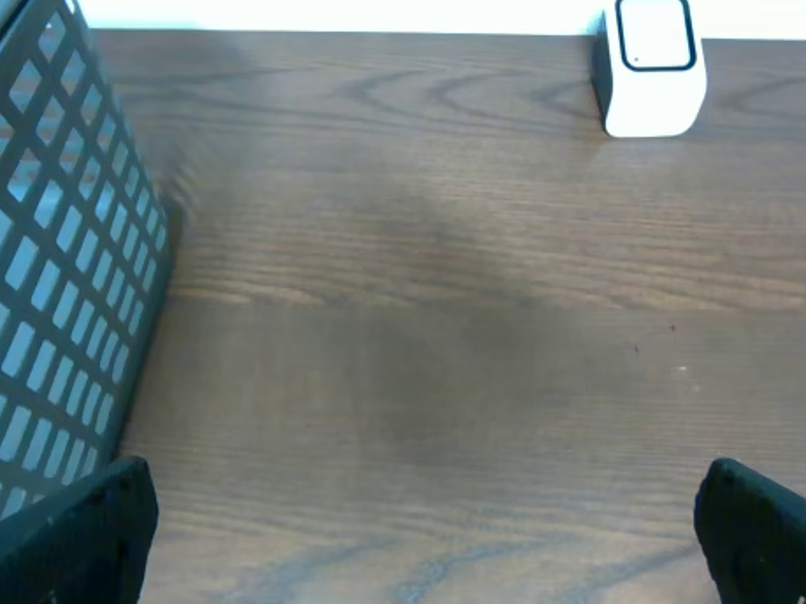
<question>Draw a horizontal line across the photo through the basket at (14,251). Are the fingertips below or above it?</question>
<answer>below</answer>
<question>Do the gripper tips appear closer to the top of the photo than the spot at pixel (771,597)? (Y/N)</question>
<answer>Y</answer>
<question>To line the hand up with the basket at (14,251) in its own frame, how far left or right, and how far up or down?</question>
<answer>left: 19.6cm, down: 3.1cm</answer>
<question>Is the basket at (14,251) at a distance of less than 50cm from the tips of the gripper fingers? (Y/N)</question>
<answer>Y</answer>
